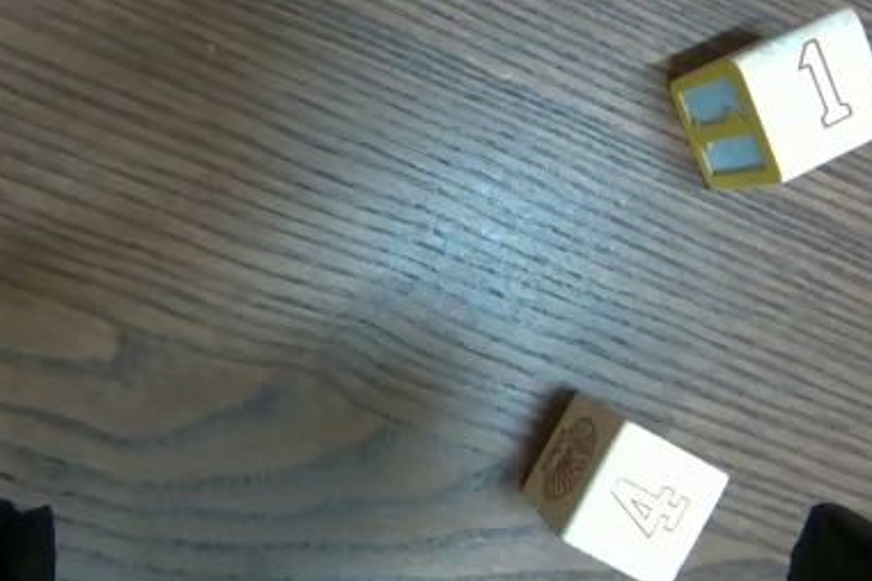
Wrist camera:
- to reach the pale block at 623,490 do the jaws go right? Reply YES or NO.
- YES.
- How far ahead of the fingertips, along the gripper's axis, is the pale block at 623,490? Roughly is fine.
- 2 inches.
